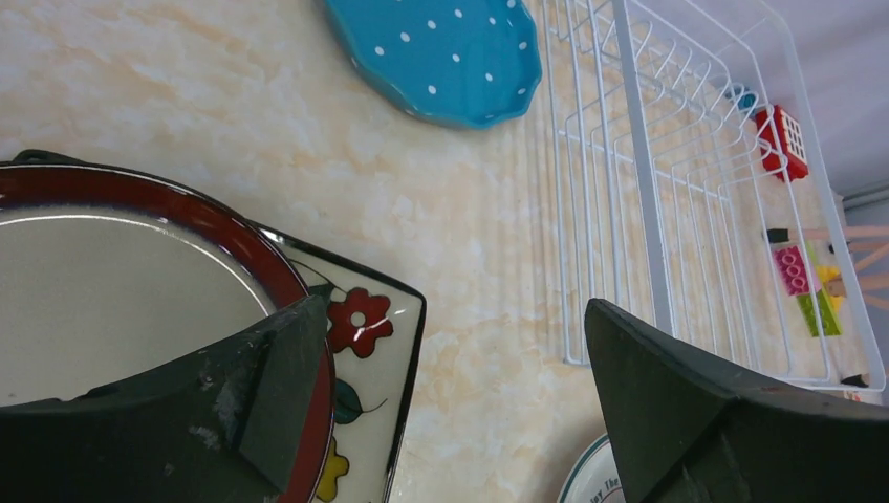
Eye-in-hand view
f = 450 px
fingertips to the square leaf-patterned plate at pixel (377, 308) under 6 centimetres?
nope
